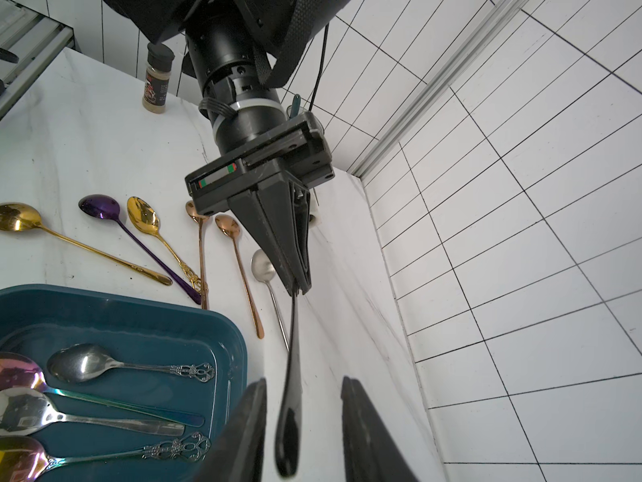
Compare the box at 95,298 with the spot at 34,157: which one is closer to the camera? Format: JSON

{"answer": "box at 95,298"}

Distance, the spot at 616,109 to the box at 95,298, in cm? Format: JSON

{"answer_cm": 68.5}

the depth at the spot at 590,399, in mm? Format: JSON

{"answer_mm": 364}

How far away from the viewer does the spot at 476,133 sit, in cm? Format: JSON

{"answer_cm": 57.3}

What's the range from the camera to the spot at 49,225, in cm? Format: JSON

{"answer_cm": 31.1}

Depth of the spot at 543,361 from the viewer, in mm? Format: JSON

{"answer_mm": 409}

